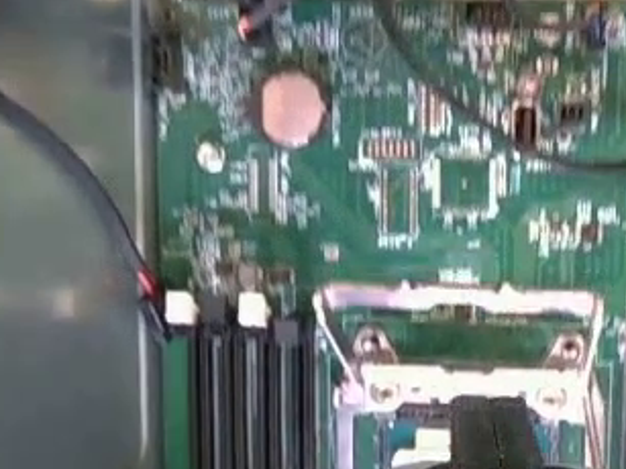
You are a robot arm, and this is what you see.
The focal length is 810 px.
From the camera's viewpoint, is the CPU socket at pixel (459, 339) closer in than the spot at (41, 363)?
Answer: no
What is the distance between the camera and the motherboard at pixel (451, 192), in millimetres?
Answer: 224 mm
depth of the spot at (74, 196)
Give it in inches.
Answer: 8.2 in
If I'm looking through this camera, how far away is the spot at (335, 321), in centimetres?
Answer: 23.7 cm
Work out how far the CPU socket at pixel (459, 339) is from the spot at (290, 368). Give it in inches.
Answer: 2.0 in
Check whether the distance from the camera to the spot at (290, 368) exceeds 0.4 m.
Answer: no
